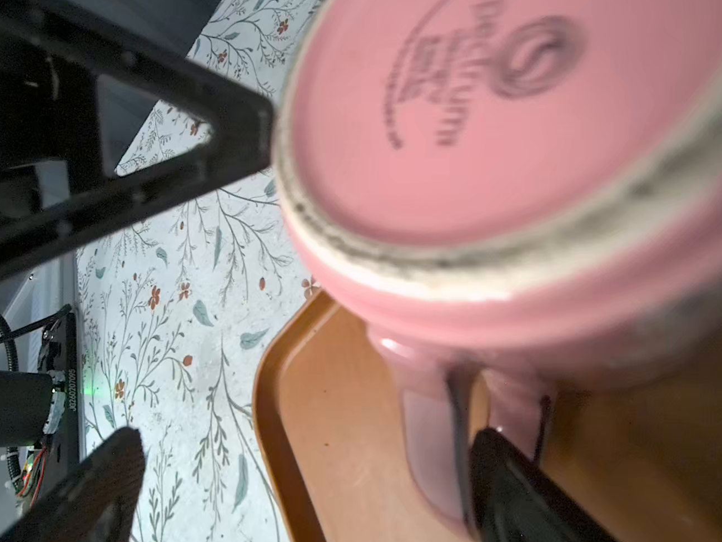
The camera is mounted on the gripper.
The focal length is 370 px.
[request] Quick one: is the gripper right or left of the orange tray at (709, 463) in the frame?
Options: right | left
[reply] left
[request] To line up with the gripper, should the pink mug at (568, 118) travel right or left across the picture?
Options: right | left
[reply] left
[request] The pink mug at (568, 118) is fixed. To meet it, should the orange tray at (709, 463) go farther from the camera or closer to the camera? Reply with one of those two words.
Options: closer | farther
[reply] closer
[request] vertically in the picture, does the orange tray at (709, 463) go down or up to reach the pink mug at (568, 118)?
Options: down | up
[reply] up
